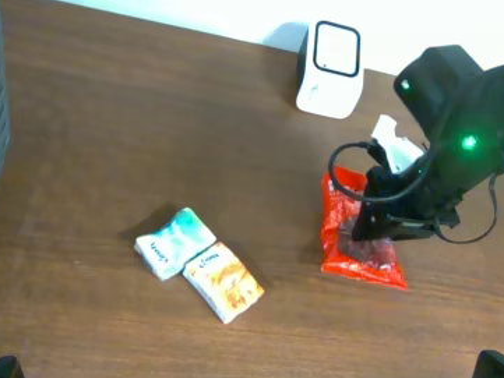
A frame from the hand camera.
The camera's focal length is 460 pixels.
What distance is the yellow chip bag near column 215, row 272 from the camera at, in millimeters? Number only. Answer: 484
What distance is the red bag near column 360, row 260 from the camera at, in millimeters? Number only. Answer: 522
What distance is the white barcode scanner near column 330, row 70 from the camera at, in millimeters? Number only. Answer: 650
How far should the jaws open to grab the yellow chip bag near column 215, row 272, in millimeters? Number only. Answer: 54
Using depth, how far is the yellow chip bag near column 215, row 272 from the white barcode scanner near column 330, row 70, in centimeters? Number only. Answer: 35.1
